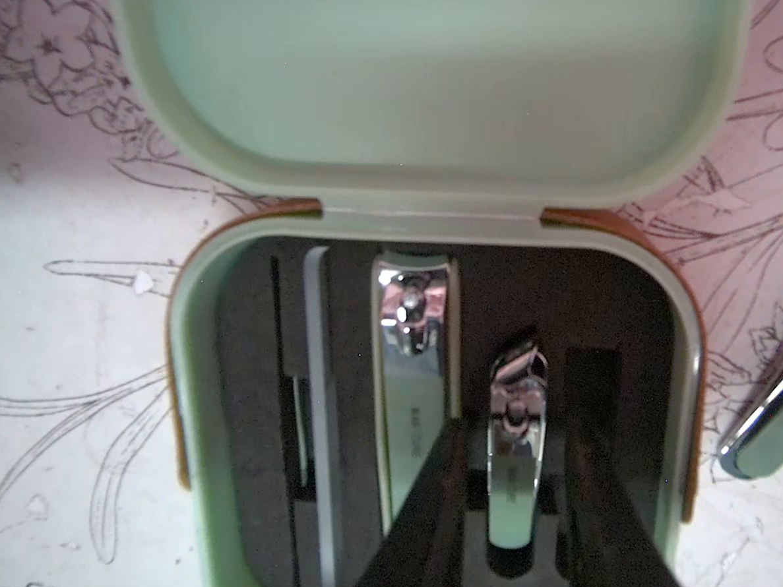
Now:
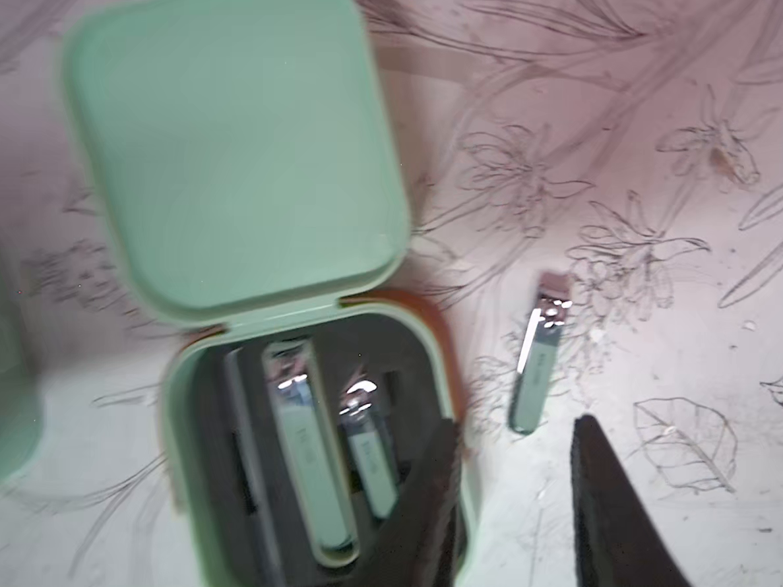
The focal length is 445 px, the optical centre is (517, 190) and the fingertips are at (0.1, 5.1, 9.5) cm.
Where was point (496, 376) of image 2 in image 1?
[721, 386]
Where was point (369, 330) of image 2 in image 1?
[575, 275]
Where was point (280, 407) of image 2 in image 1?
[388, 364]
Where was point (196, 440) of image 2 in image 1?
[219, 371]
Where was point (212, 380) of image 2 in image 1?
[271, 288]
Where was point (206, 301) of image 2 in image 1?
[281, 152]
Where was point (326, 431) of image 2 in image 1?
[451, 417]
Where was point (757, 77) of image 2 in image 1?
out of view
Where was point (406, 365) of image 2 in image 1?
[630, 348]
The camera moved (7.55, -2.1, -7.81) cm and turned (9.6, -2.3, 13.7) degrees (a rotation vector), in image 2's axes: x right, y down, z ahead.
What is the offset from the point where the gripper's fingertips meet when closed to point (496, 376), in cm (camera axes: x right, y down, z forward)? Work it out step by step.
Match in image 1: (721, 386)
Lens distortion: small
Without the rotation = (721, 386) rotated by (-9.6, 2.3, -13.7) degrees = (817, 423)
Shift in x = 817 - 496 = 321 px
Pixels from centre = 817 - 517 = 300 px
Depth = (focal length * move right - pixels from centre * move ahead) / shift = (445 * 7.55 - 300 * (-7.81)) / 321 = (3359.75 - (-2343)) / 321 = 5702.75 / 321 = 17.8 cm
Right of the camera: about -0.9 cm
Down from the camera: about 7.0 cm
Offset = (right, down, depth) - fingertips = (-0.9, 7.0, 17.8) - (0.1, 5.1, 9.5) = (-1.0, 1.9, 8.3) cm
Between the fingers? no
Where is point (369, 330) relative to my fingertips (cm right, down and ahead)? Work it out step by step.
Match in image 1: (575, 275)
Lens distortion: small
Without the rotation = (575, 275) rotated by (-9.6, 2.3, -13.7) degrees = (625, 336)
Shift in x = 625 - 369 = 256 px
Pixels from centre = 625 - 517 = 108 px
Depth = (focal length * move right - pixels from centre * move ahead) / shift = (445 * 7.55 - 108 * (-7.81)) / 256 = (3359.75 - (-843.48)) / 256 = 4203.23 / 256 = 16.4 cm
Right of the camera: about -5.5 cm
Down from the camera: about 4.8 cm
Offset = (right, down, depth) - fingertips = (-5.5, 4.8, 16.4) - (0.1, 5.1, 9.5) = (-5.6, -0.3, 6.9) cm
Between the fingers? no
